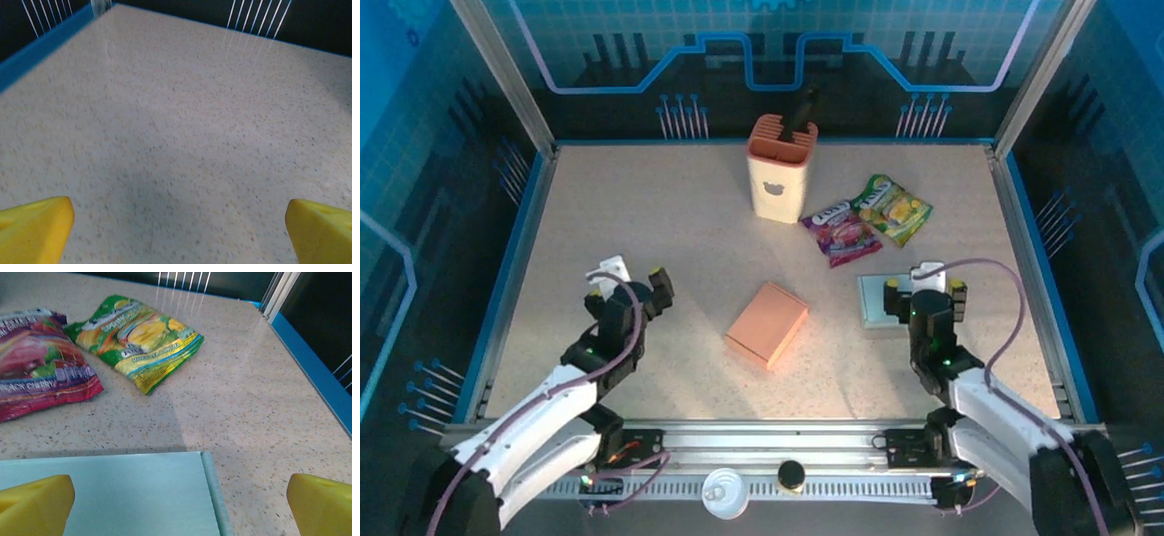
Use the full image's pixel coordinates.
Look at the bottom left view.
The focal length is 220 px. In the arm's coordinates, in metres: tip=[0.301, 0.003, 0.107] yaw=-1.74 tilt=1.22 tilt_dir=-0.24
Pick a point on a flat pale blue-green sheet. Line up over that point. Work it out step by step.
Flat pale blue-green sheet: at (121, 492)
Where the gripper would land: (163, 520)
Gap right in the image: about -0.028 m
Gap up in the image: about 0.015 m
Image right, in the arm's axes = (cos(yaw), sin(yaw)) = (cos(-1.74), sin(-1.74)) = (-0.168, -0.986)
Image up, in the arm's axes = (-sin(yaw), cos(yaw)) = (0.986, -0.168)
Move = gap right * image right + gap up * image up = -0.028 * (-0.168, -0.986) + 0.015 * (0.986, -0.168) = (0.019, 0.025) m
Target = tip + move = (0.301, 0.003) + (0.019, 0.025) = (0.320, 0.028) m
Length of the move = sqrt(0.019^2 + 0.025^2) = 0.031 m
Lined up before moving (within 0.02 m)? 0.031 >= 0.02, so no
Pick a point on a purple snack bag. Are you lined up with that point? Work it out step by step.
Purple snack bag: at (38, 360)
Where the gripper would land: (163, 520)
Gap right in the image: about -0.122 m
Gap up in the image: about 0.127 m
Image right, in the arm's axes = (cos(yaw), sin(yaw)) = (cos(-1.74), sin(-1.74)) = (-0.168, -0.986)
Image up, in the arm's axes = (-sin(yaw), cos(yaw)) = (0.986, -0.168)
Move = gap right * image right + gap up * image up = -0.122 * (-0.168, -0.986) + 0.127 * (0.986, -0.168) = (0.146, 0.099) m
Target = tip + move = (0.301, 0.003) + (0.146, 0.099) = (0.447, 0.102) m
Length of the move = sqrt(0.146^2 + 0.099^2) = 0.176 m
Lined up (within 0.02 m)? 0.176 >= 0.02, so no
